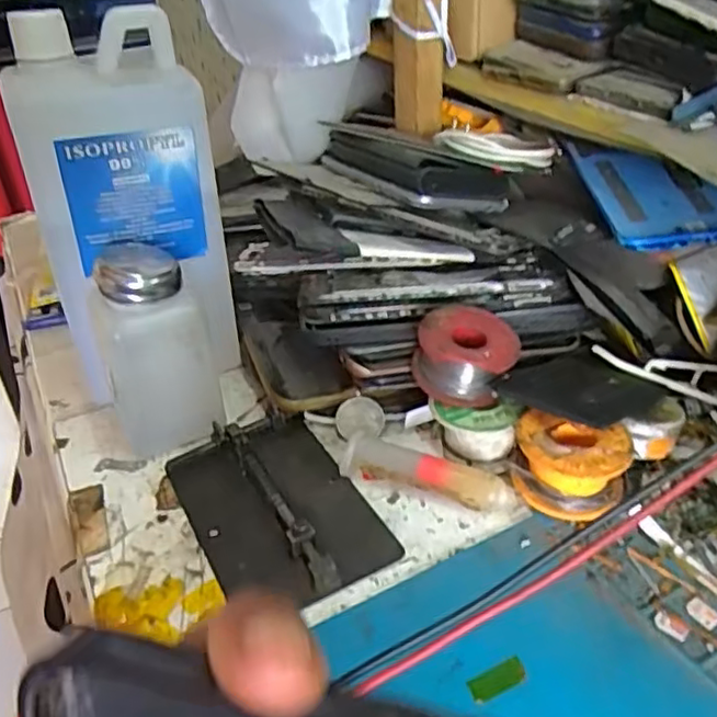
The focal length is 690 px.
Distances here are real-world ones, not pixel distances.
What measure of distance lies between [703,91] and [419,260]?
0.171 m

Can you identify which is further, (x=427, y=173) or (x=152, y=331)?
(x=427, y=173)

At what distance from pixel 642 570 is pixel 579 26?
0.302 metres

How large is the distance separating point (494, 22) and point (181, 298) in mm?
280

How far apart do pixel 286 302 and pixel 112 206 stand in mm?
134

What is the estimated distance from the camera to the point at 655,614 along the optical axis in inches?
11.24

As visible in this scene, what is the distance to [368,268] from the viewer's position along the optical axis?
16.87 inches

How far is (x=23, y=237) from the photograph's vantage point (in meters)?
0.691

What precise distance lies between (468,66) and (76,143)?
27.1 cm

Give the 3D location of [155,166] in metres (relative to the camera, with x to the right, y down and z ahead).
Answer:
(-0.106, -0.100, 0.362)

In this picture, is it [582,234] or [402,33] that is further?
[402,33]

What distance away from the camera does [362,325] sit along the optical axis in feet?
1.286

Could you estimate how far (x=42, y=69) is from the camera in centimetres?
33.3

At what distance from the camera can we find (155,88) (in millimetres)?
344

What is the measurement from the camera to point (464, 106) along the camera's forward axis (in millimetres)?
508

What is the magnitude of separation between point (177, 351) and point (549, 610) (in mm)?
214

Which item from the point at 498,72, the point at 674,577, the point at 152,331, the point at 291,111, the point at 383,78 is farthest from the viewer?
the point at 383,78

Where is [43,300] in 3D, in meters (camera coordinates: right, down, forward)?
(-0.236, -0.043, 0.520)

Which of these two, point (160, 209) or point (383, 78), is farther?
point (383, 78)

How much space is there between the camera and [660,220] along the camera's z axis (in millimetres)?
373

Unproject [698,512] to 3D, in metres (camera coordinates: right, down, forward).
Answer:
(0.161, 0.073, 0.327)

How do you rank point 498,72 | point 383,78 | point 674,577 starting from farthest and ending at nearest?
point 383,78 → point 498,72 → point 674,577

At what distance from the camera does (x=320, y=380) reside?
40.3 centimetres
